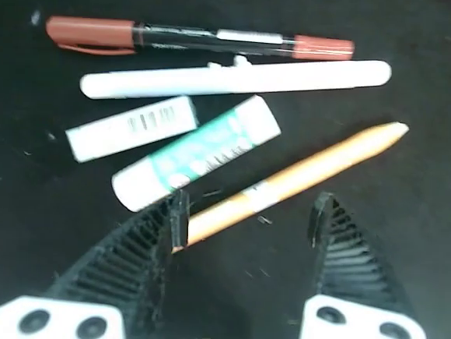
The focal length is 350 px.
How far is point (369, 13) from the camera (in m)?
0.17
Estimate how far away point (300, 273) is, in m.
0.19
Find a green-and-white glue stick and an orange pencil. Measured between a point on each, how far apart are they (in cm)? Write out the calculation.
Green-and-white glue stick: at (198, 153), depth: about 17.1 cm
Orange pencil: at (303, 171), depth: about 17.6 cm
Gap in the image plane: about 5.3 cm
Depth gap = 17.6 - 17.1 = 0.5 cm
Total distance = sqrt(gap in the image plane^2 + depth gap^2) = sqrt(5.3^2 + 0.5^2) = 5.3 cm
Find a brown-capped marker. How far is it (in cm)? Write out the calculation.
Pixel: (187, 37)
Opposite edges: (47, 33), (353, 50)
Span in pixels = sqrt((353 - 47)^2 + (50 - 33)^2) = 306 px
True span: about 14.6 cm
Distance = focal length * true span / span in pixels = 350 * 14.6 / 306 = 16.7 cm
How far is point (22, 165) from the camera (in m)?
0.19
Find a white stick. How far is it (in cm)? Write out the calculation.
Pixel: (235, 79)
Opposite edges: (81, 85), (390, 72)
Span in pixels = sqrt((390 - 81)^2 + (85 - 72)^2) = 309 px
True span: about 14.9 cm
Distance = focal length * true span / span in pixels = 350 * 14.9 / 309 = 16.9 cm
